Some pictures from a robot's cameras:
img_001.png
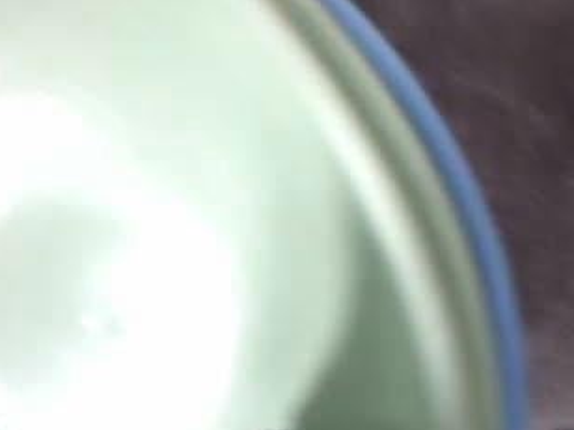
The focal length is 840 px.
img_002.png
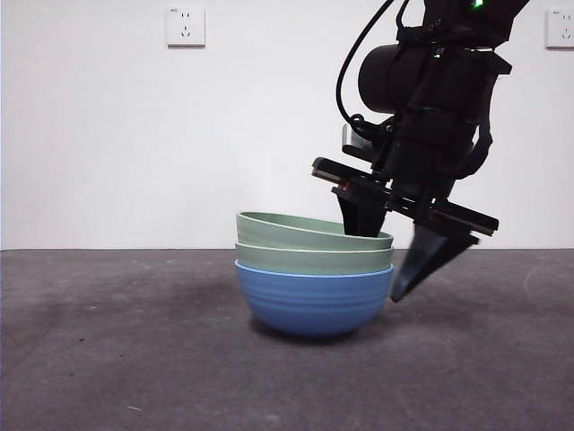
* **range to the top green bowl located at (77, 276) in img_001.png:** 15 cm
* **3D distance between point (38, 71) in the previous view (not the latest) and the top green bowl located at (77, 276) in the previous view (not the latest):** 3 cm
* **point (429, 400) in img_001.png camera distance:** 9 cm
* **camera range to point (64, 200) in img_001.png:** 15 cm
